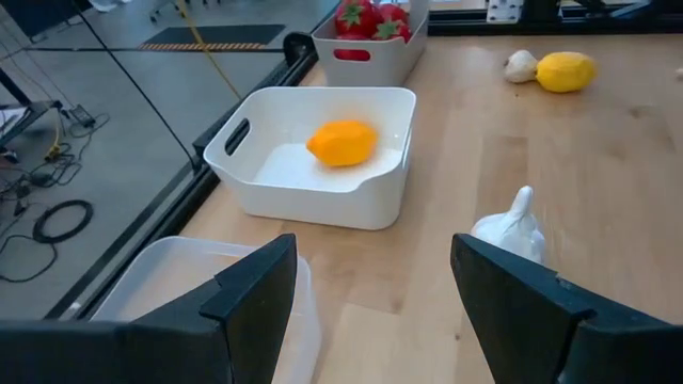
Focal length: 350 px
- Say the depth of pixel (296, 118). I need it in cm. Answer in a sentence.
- The range from the camera to pixel (296, 118) is 42.9 cm.
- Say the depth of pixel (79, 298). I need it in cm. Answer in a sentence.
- The range from the camera to pixel (79, 298) is 138.1 cm.
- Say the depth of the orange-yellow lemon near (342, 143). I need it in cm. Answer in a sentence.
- The range from the camera to the orange-yellow lemon near (342, 143) is 38.0 cm.
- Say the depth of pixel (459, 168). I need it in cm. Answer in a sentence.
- The range from the camera to pixel (459, 168) is 38.5 cm.
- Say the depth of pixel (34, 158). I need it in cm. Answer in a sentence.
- The range from the camera to pixel (34, 158) is 219.1 cm.
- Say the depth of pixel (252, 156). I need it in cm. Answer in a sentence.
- The range from the camera to pixel (252, 156) is 41.4 cm.
